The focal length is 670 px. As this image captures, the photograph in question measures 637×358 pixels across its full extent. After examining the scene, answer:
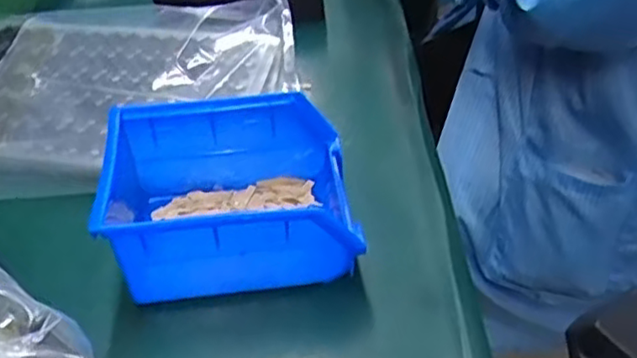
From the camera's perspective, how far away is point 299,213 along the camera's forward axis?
0.337 m

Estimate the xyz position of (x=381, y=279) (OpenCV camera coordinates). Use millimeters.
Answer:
(37, 59, 396)

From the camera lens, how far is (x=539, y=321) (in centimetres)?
86.0

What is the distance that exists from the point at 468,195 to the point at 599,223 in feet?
0.458

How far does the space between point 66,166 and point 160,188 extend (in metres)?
0.068

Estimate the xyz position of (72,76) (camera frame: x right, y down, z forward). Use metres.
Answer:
(-0.194, -0.081, 0.531)

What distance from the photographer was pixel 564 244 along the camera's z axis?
0.736 meters

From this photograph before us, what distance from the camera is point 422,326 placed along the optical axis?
1.206 ft

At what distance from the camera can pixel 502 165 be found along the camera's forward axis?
719 mm

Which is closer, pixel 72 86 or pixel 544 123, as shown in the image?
pixel 72 86

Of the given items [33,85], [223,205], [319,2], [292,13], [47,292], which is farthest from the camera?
[319,2]

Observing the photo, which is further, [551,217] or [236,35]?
[551,217]

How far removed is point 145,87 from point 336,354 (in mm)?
272

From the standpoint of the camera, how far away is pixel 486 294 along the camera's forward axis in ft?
2.680

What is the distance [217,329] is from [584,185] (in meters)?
0.447

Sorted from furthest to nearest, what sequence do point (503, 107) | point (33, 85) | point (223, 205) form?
1. point (503, 107)
2. point (33, 85)
3. point (223, 205)

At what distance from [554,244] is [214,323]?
0.480 meters

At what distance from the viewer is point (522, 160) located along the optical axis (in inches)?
27.73

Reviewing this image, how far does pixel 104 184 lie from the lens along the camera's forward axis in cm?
35.5

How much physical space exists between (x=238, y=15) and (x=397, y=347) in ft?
1.101

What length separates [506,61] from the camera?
70.5 cm

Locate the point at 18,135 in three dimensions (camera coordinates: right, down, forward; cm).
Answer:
(-21.0, -3.0, 47.1)

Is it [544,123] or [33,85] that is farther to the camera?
[544,123]
